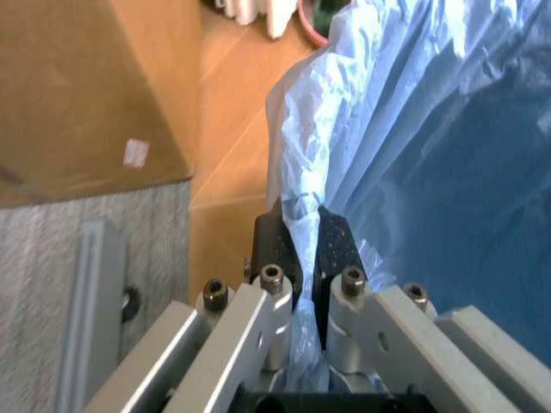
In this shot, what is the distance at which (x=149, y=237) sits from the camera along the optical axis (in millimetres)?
447

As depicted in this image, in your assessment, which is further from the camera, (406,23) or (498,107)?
(498,107)

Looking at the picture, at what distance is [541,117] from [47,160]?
53.1 centimetres

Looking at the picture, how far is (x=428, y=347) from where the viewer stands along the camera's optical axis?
0.062 metres

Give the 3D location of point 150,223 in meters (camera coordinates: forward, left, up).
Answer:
(0.456, 0.199, -0.021)

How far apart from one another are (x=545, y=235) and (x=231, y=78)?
495mm

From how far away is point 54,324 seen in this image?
0.405m

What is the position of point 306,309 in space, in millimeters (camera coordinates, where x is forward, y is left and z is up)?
(102, -13, -28)

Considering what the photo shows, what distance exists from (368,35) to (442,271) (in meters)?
0.193

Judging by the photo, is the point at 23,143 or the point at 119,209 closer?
the point at 23,143

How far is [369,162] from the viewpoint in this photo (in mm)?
192

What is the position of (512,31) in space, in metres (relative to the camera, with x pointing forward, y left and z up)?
(0.152, -0.133, 0.072)

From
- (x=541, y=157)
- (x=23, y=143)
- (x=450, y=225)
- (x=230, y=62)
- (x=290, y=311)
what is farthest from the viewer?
(x=230, y=62)

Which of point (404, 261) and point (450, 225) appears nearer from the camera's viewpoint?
point (450, 225)

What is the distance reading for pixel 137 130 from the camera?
37.5 cm

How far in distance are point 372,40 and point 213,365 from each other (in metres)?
0.117

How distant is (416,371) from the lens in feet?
0.209

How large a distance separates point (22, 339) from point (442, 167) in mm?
551

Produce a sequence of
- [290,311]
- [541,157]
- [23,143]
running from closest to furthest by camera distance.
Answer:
[290,311], [541,157], [23,143]

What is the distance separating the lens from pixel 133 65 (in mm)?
307

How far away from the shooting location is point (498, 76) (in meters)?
0.168

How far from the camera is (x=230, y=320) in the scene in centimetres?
7.4

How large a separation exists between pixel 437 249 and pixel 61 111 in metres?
0.426
